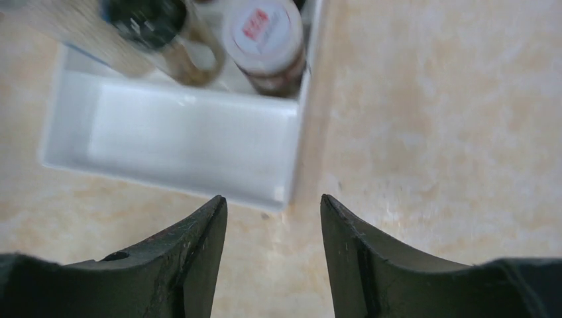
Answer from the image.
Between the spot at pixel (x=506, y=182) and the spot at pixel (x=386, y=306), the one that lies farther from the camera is the spot at pixel (x=506, y=182).
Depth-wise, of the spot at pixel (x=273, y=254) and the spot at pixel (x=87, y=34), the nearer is the spot at pixel (x=87, y=34).
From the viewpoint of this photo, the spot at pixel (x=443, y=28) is 292 millimetres away.
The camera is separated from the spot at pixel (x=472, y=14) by 289 millimetres.
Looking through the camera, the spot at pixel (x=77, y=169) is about 309 millimetres away.
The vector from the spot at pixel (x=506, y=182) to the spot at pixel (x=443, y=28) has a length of 167 millimetres.
